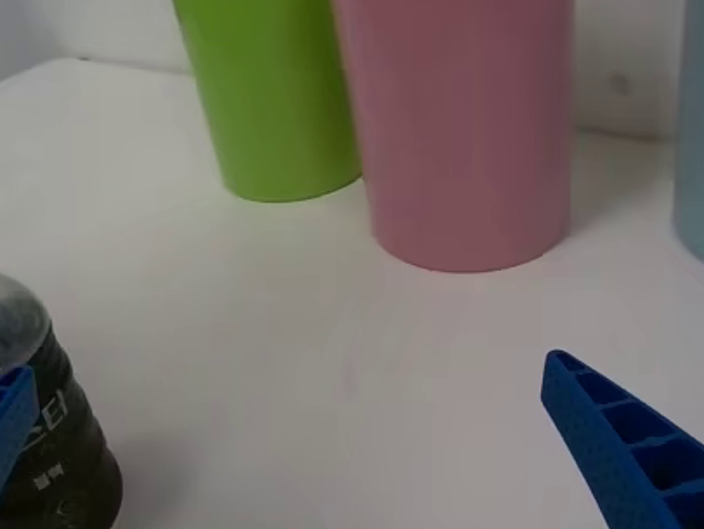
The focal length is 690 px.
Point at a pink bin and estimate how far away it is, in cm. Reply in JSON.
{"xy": [456, 54], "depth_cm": 39.3}
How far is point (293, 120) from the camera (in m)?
0.568
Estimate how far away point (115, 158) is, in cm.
76.7
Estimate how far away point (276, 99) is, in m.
0.558
